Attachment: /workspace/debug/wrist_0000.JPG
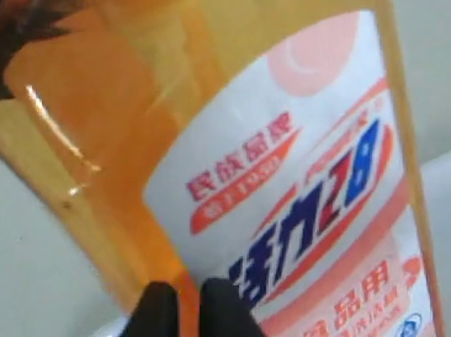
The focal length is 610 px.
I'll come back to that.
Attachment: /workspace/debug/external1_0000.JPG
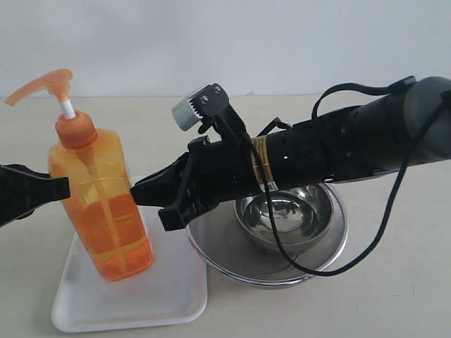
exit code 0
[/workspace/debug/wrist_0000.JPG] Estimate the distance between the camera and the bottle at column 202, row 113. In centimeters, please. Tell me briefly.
Roughly 11.0 centimeters.

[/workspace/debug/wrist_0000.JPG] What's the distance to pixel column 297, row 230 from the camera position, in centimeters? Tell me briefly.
13.9 centimeters.

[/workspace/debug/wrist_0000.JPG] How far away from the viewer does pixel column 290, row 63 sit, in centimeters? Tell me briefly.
The depth is 11.7 centimeters.

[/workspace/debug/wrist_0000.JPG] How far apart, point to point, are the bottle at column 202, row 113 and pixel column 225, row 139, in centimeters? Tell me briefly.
0.8 centimeters

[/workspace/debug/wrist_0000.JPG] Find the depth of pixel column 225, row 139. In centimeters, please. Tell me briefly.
About 11.5 centimeters.

